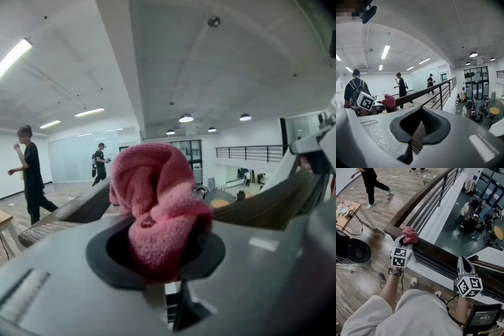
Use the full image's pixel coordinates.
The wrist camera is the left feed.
Q1. Please tell me the depth of the spot at (192, 147) as seen from the camera. Use m.
A1. 8.48 m.

Q2. If you measured from the camera, how much farther would the spot at (243, 171) be than the spot at (83, 131), in m?
A2. 4.95 m.

Q3. Work out how far the spot at (229, 125) is from the camera's viewpoint. Use m.
A3. 6.24 m.

